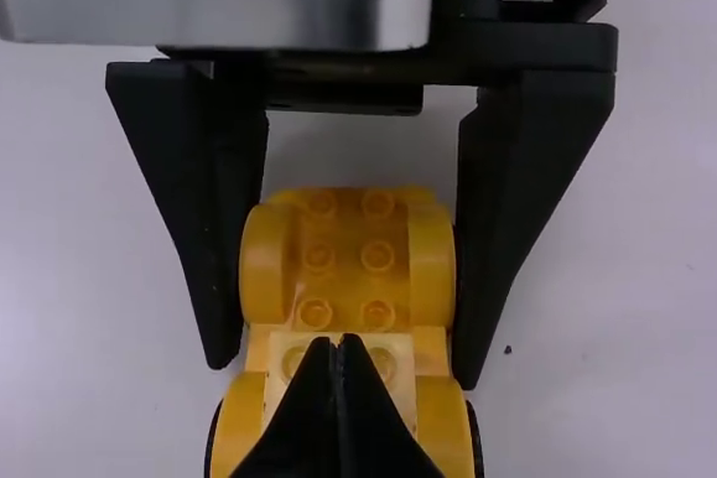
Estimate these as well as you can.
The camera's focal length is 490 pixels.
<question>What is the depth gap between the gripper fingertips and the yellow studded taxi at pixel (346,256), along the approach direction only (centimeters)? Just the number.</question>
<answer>3.3</answer>
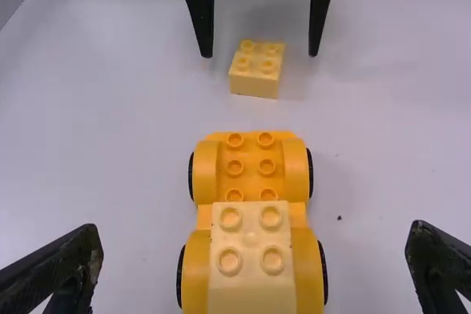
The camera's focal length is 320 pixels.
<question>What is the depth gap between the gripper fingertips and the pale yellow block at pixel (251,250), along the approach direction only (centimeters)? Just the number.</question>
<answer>1.5</answer>
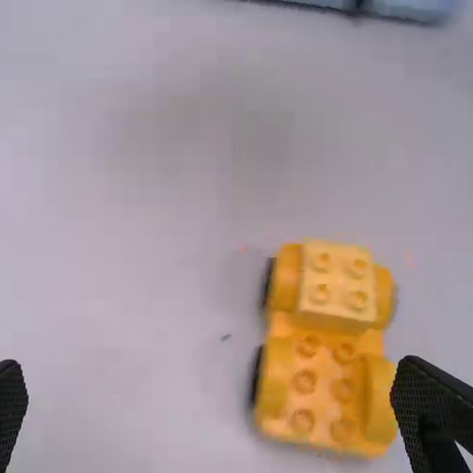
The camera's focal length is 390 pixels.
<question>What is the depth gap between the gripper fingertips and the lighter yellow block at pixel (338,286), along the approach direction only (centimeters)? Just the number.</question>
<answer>6.8</answer>
